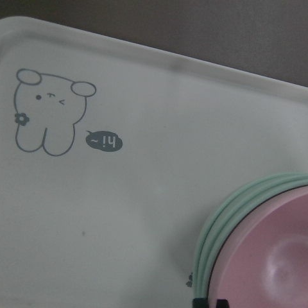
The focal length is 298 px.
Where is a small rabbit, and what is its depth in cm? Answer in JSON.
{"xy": [49, 121], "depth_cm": 23.0}
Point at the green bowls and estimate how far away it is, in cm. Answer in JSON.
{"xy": [219, 224], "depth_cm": 20.6}
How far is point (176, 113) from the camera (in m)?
0.249
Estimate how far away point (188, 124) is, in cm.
25.1
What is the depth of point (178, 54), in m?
0.251
